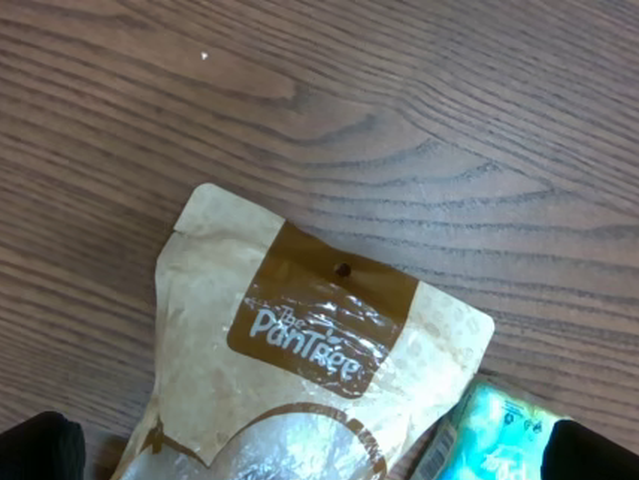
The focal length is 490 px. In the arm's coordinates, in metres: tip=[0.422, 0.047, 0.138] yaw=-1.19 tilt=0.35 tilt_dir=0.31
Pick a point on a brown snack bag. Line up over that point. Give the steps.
Brown snack bag: pixel (318, 352)
Where the gripper would land: (299, 319)
Offset right in the image ~ 0.009 m
Offset up in the image ~ -0.015 m
Image right, in the arm's axes = (cos(yaw), sin(yaw)) = (cos(-1.19), sin(-1.19)) = (0.372, -0.928)
Image up, in the arm's axes = (-sin(yaw), cos(yaw)) = (0.928, 0.372)
Move = offset right * image right + offset up * image up = 0.009 * (0.372, -0.928) + (-0.015) * (0.928, 0.372) = (-0.011, -0.014) m
Target = tip + move = (0.422, 0.047) + (-0.011, -0.014) = (0.411, 0.033) m
Length of the move = sqrt((-0.011)**2 + (-0.014)**2) = 0.018 m
Lined up to begin with (within 0.02 m)? 0.018 < 0.02, so yes
